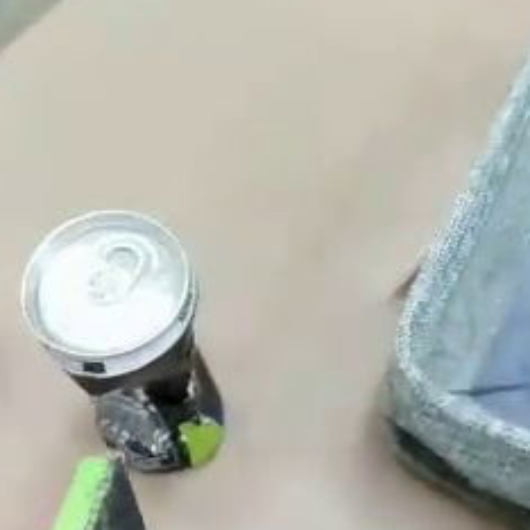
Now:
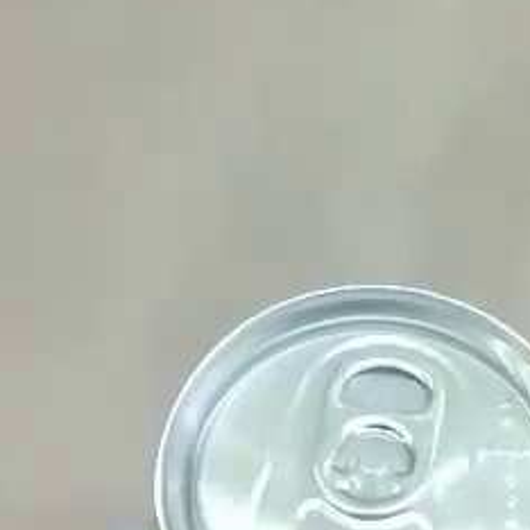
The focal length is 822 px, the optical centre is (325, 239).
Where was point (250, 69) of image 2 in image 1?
[232, 107]
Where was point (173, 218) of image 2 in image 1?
[160, 187]
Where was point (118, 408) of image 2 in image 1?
hidden
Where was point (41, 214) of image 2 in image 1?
[86, 174]
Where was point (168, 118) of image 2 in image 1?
[174, 130]
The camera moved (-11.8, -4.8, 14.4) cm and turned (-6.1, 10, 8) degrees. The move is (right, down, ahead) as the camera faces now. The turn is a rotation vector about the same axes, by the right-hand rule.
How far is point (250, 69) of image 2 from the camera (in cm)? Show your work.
Same point in image 1: (232, 107)
Lens distortion: small
Corrected for the turn = (232, 107) rotated by (6.1, -10, -8) degrees = (53, 34)
Shift in x = 53 − 250 = -197 px
Pixels from centre = 53 − 325 = -272 px
Depth = (focal length × move right − pixels from centre × move ahead) ÷ shift = (822 × (-11.8) − (-272) × 14.4) ÷ (-197) = (-9699.6 − (-3916.8)) ÷ (-197) = -5782.8 ÷ (-197) = 29.4 cm
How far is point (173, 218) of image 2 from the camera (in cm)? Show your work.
Same point in image 1: (160, 187)
Lens distortion: small
Corrected for the turn = (160, 187) rotated by (6.1, -10, -8) degrees = (-11, 129)
Shift in x = -11 − 173 = -184 px
Pixels from centre = -11 − 325 = -336 px
Depth = (focal length × move right − pixels from centre × move ahead) ÷ shift = (822 × (-11.8) − (-336) × 14.4) ÷ (-184) = (-9699.6 − (-4838.4)) ÷ (-184) = -4861.2 ÷ (-184) = 26.4 cm
